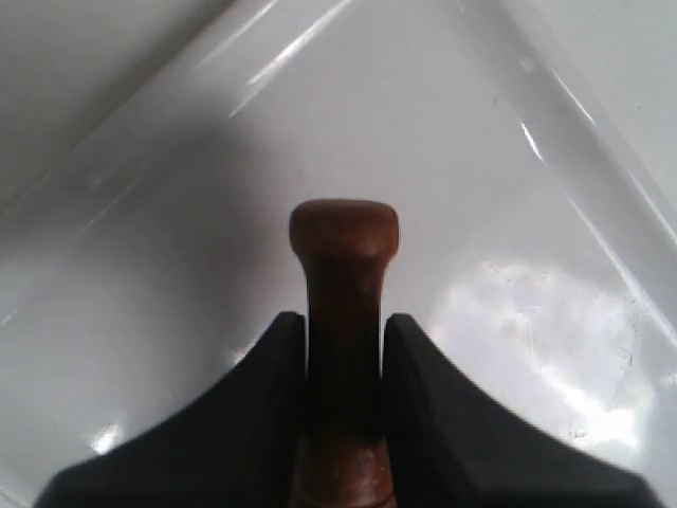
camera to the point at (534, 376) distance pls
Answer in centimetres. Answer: 17.9 centimetres
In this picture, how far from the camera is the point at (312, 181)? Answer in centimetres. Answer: 15.5 centimetres
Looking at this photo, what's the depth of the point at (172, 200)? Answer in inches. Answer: 5.9 inches
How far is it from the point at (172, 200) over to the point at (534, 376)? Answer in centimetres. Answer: 13.1 centimetres
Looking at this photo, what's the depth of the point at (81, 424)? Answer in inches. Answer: 6.1 inches
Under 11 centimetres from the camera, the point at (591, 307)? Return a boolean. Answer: false
